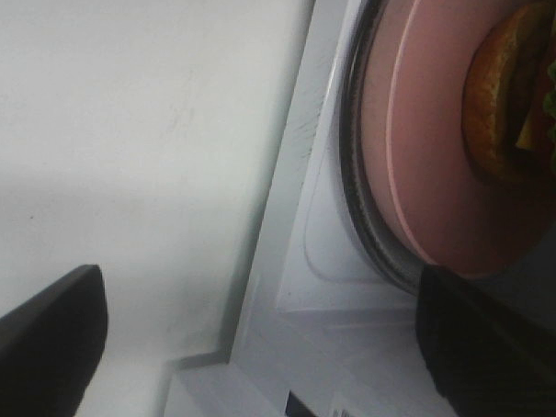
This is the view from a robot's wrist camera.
hand-cam up/down offset from the gripper's centerline to the burger at [509, 105] (inches; use signs: + is down) = -0.7
